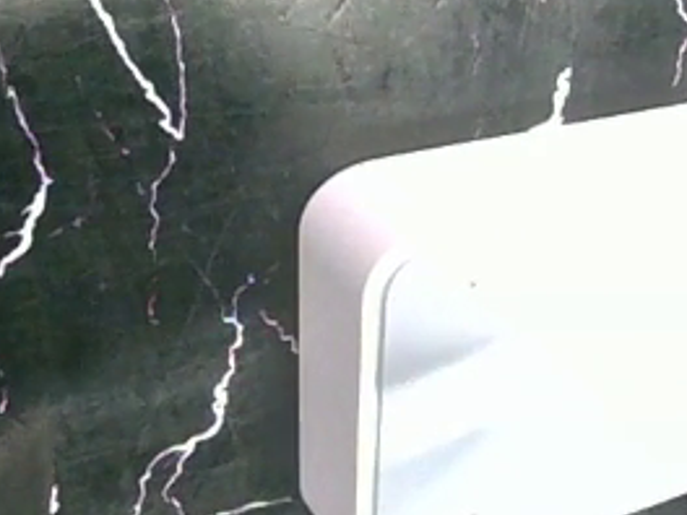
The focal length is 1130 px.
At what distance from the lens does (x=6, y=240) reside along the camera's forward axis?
0.15 m

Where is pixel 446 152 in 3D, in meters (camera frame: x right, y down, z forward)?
(0.016, -0.016, 0.174)

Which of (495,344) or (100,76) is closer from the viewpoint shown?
(100,76)

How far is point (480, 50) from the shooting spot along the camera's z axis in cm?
16.8

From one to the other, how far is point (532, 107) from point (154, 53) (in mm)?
62

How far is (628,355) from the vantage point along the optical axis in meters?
0.18

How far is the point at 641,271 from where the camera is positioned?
172mm

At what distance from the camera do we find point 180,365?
172mm

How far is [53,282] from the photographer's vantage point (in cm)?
15.6

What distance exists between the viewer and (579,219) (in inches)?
6.39

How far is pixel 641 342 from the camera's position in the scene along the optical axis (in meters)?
0.18

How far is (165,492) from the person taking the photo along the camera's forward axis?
0.18 m

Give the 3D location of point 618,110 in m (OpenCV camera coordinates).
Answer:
(0.046, -0.024, 0.186)

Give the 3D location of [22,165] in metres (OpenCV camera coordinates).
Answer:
(-0.041, -0.012, 0.146)

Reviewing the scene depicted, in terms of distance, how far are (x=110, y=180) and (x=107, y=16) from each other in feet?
0.07

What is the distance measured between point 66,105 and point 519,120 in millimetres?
71

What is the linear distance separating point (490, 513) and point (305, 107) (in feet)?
0.24

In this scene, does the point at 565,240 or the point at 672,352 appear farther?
the point at 672,352

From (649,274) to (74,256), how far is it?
0.09m

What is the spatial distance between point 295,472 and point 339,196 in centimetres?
5.5

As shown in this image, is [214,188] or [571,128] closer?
[214,188]
